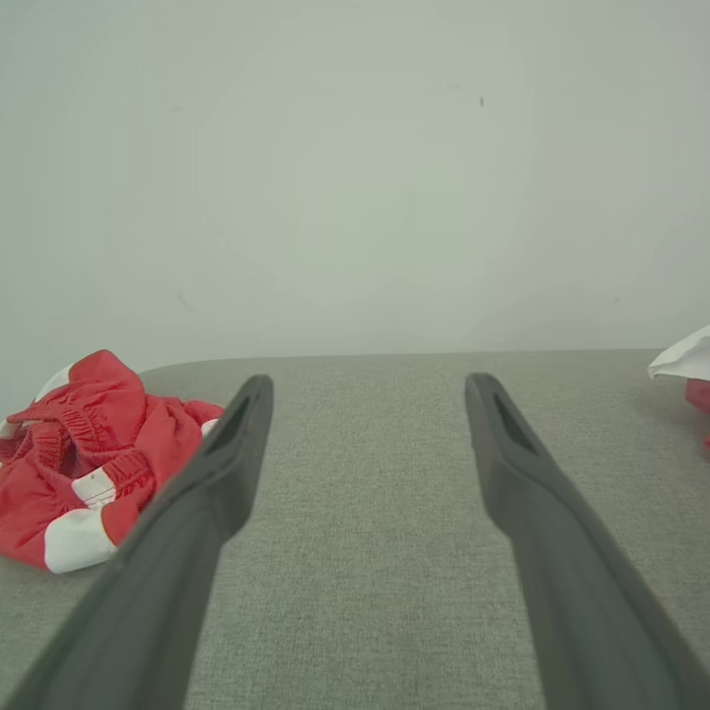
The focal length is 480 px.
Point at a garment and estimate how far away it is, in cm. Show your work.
Position in the image: (93, 447)
Edge pixels: (3, 555), (141, 382)
Size in the image = sqrt((141 - 3)**2 + (555 - 382)**2) = 221 px
True size ~ 15.4 cm
Distance from the camera = focal length * true size / size in the image = 480 * 15.4 / 221 = 33.4 cm
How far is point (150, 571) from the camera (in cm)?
6.6
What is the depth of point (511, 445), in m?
0.09
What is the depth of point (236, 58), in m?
0.55
